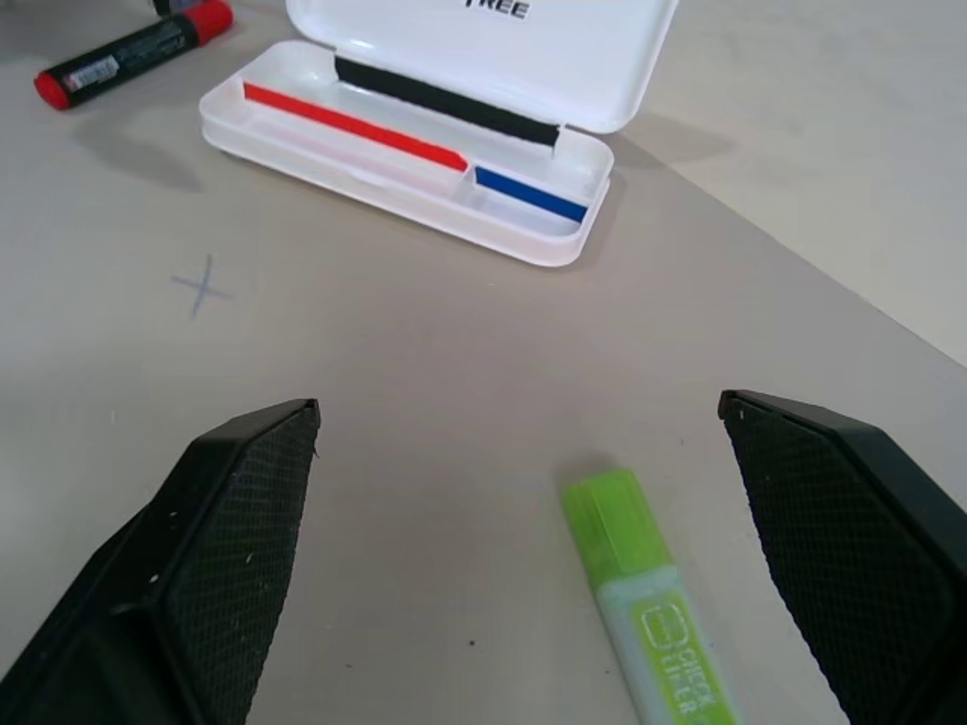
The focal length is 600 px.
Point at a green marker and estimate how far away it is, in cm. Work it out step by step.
Location: (650, 620)
Endpoints: (607, 625), (685, 592)
Apparent size = sqrt((685 - 607)^2 + (625 - 592)^2) = 85 px
Physical size: about 2.5 cm
Distance = focal length * physical size / apparent size = 600 * 2.5 / 85 = 17.6 cm
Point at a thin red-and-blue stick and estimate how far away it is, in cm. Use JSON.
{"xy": [396, 144], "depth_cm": 29.3}
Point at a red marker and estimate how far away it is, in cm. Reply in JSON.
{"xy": [133, 56], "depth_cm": 31.2}
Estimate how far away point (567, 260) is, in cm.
26.4
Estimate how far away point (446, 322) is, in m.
0.242
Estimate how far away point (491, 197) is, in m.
0.284
